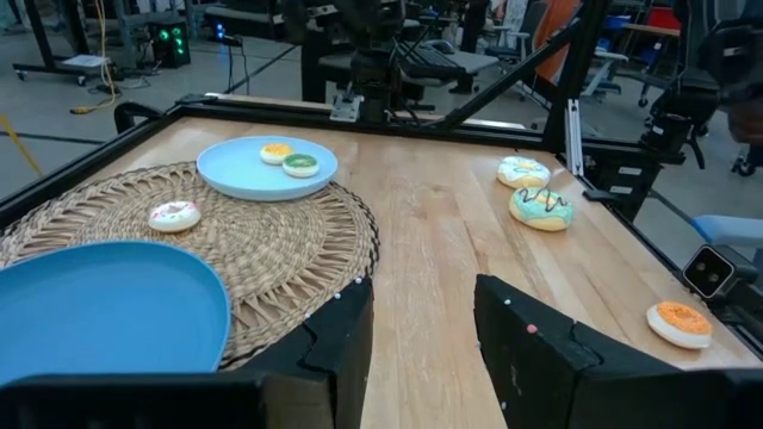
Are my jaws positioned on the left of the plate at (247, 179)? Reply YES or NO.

NO.

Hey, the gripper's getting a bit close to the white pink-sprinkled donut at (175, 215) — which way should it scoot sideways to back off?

Right.

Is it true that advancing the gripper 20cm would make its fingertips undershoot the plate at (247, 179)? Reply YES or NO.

YES.

